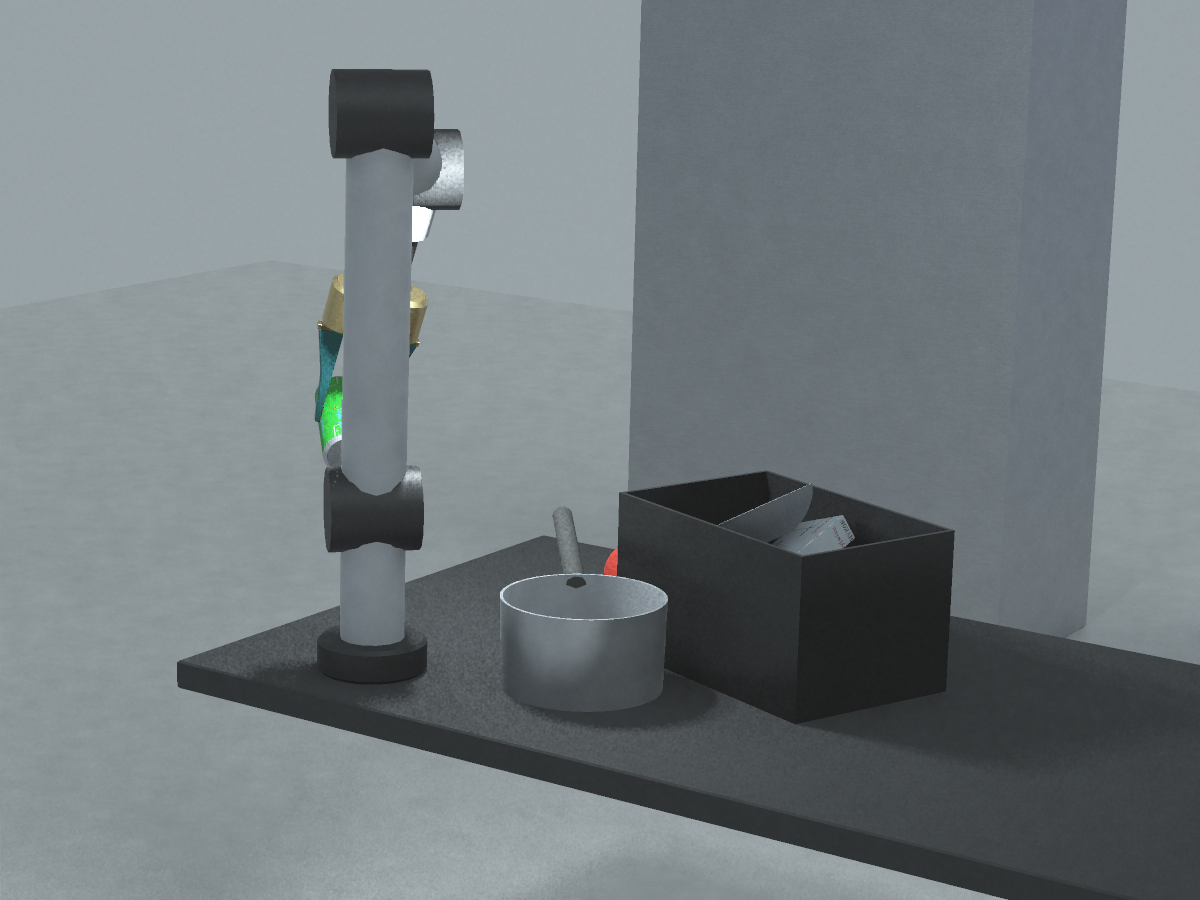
> distance the bowl at (x=773, y=516) and pixel (x=820, y=171)
Roughly is fine.
221 cm
> Please give distance of pixel (x=638, y=505) from the pot at (x=581, y=647). Roughly is fine.
22 cm
> What's the camera depth reading for the bowl at (x=773, y=516)? Roughly is fine.
283 cm
